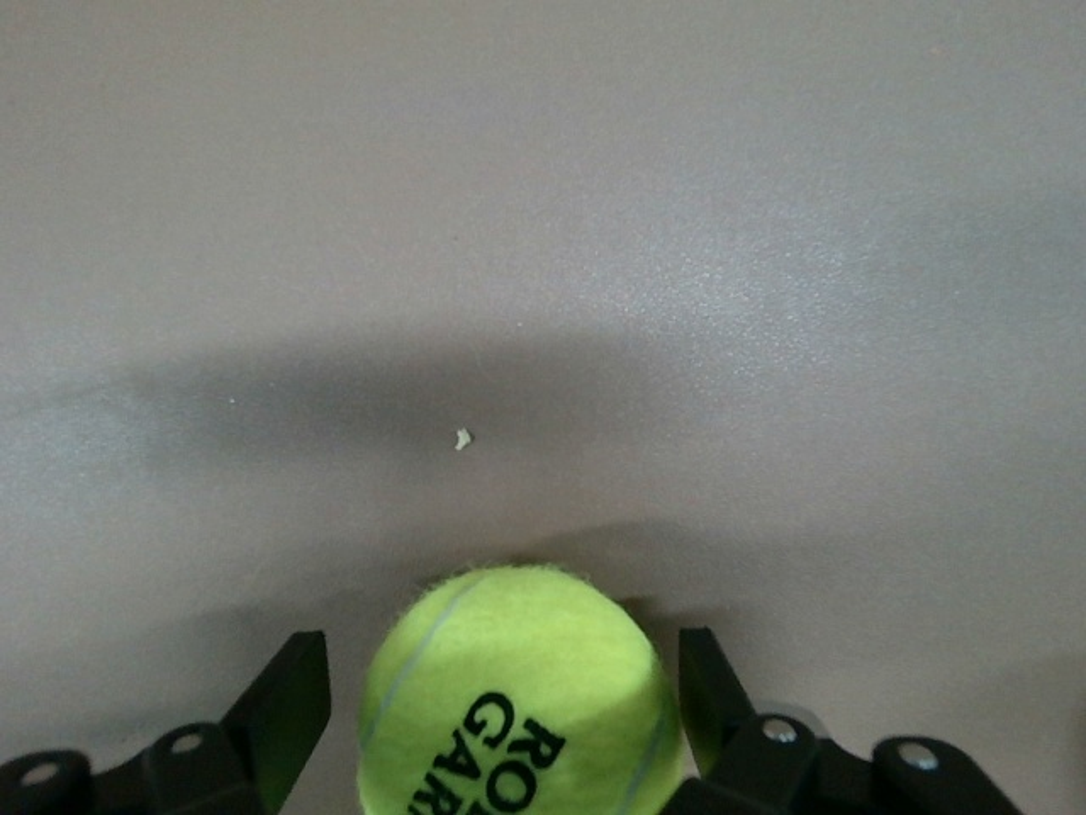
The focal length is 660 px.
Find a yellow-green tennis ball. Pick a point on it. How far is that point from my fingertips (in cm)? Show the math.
Where the fingertips would meet: pixel (503, 649), depth ≈ 16.4 cm
Yellow-green tennis ball: pixel (518, 695), depth ≈ 12.1 cm
Forward = object depth - fingertip depth = 12.1 - 16.4 = -4.3 cm
Right of the fingertips ≈ 0.6 cm
Down from the fingertips ≈ -0.7 cm
Straight-line distance = √(forward² + right² + down²) = √((-4.3)² + 0.6² + (-0.7)²) = 4.4 cm
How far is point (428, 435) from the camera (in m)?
0.169
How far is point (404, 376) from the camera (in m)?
0.168
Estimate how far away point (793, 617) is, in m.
0.170
